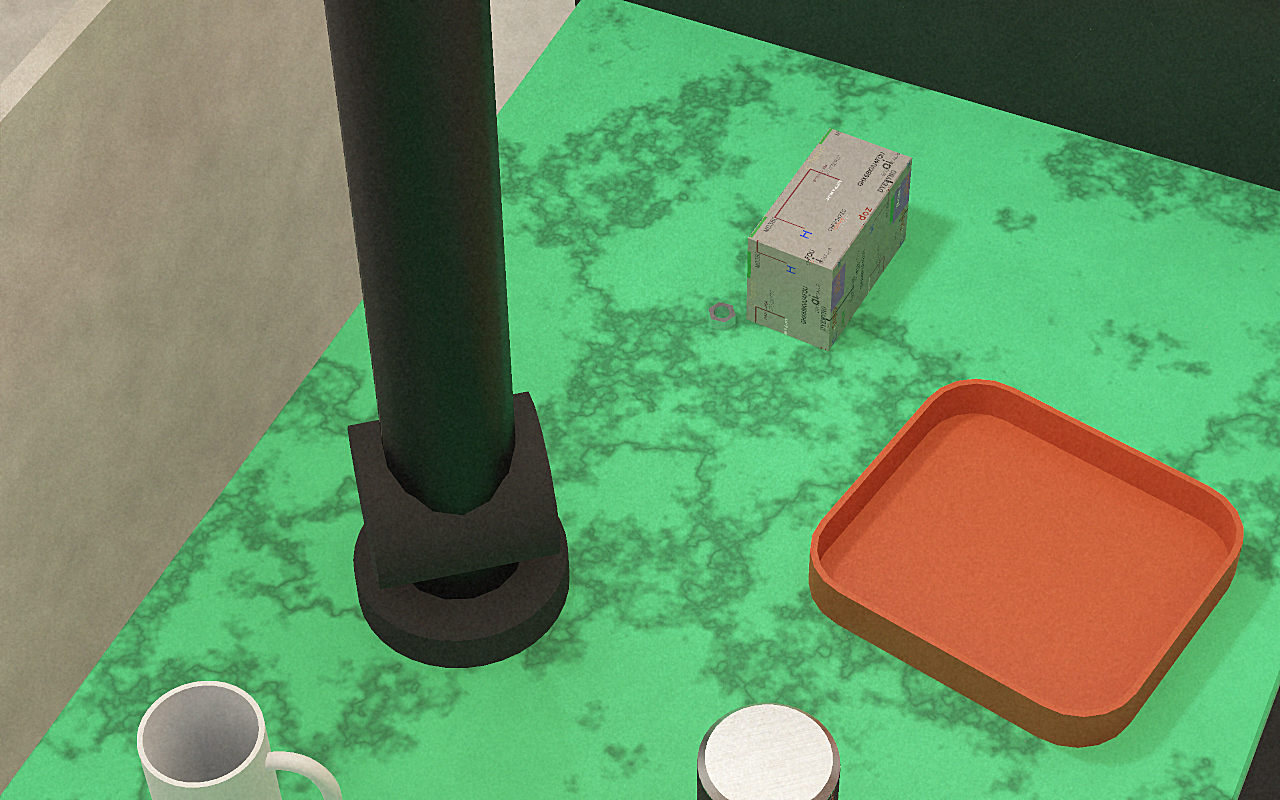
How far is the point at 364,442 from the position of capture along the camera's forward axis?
4.764ft

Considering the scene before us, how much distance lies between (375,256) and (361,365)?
16.16 inches

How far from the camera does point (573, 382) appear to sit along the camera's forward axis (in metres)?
1.662

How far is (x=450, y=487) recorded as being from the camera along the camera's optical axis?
55.97 inches

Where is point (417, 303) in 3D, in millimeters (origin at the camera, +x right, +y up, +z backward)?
(-110, 48, -1288)

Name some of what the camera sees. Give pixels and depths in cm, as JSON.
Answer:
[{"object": "box", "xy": [828, 238], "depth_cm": 163.6}]

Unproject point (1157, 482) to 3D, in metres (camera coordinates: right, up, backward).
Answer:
(0.314, -0.050, -1.578)

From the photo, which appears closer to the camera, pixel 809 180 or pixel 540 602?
pixel 540 602

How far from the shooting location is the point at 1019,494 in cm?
159.2

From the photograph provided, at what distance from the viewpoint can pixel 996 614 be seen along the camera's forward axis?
153.2 centimetres

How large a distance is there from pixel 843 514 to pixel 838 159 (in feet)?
0.836

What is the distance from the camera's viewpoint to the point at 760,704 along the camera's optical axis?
1366 mm

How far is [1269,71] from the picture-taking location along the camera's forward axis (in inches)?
66.81

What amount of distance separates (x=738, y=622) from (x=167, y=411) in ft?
2.050

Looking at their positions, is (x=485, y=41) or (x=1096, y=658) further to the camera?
(x=1096, y=658)

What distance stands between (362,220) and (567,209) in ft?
1.694

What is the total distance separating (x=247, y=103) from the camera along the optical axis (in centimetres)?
194.7
